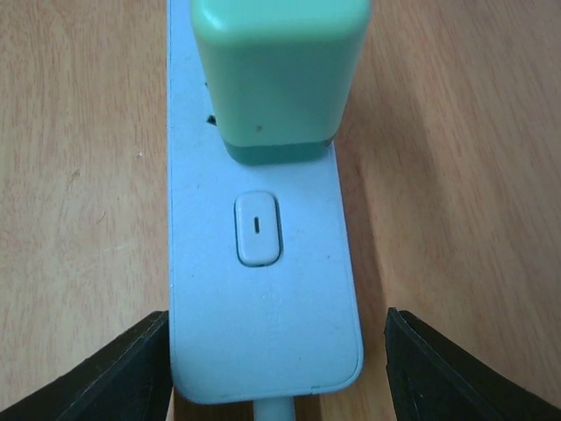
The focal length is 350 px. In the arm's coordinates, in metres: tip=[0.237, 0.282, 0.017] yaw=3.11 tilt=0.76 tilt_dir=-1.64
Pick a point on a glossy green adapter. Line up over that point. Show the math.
Glossy green adapter: at (279, 59)
Spot straight below the gripper: (280, 330)
Offset right in the picture ≈ -0.002 m
Offset up in the picture ≈ 0.039 m
Picture right, in the arm's axes = (cos(yaw), sin(yaw)) = (cos(3.11), sin(3.11)) = (-1.000, 0.032)
Picture up, in the arm's axes = (-sin(yaw), cos(yaw)) = (-0.032, -1.000)
Move = offset right * picture right + offset up * picture up = -0.002 * (-1.000, 0.032) + 0.039 * (-0.032, -1.000) = (0.001, -0.039) m
Goal = tip + move = (0.237, 0.282) + (0.001, -0.039) = (0.238, 0.243) m
Length of the move = sqrt(0.001^2 + (-0.039)^2) = 0.039 m
Lined up already (within 0.02 m)? 0.039 >= 0.02, so no
